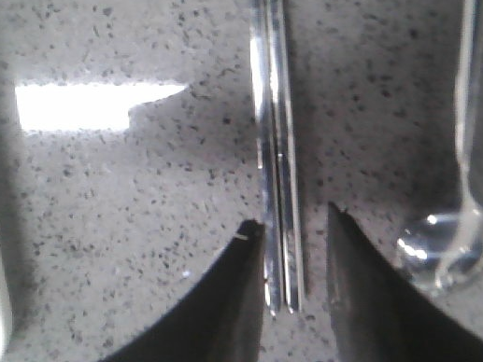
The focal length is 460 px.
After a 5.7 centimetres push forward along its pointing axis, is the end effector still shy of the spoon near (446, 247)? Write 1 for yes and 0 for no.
0
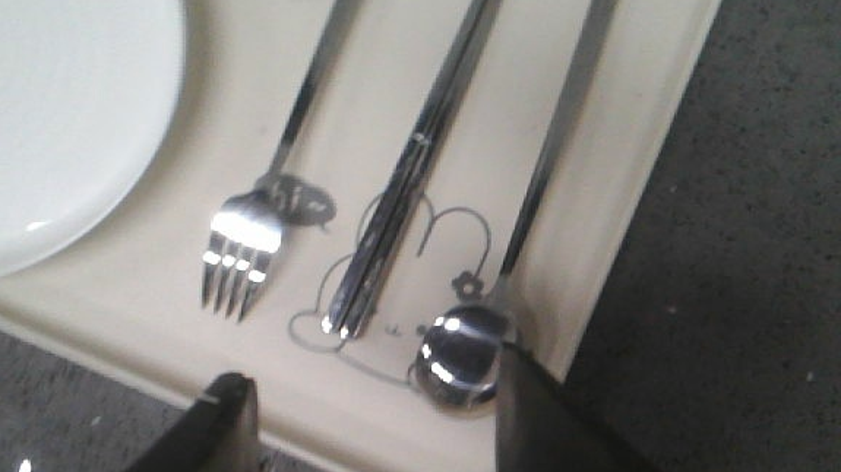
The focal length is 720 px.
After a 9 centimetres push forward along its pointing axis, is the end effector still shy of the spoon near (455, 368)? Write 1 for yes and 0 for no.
1
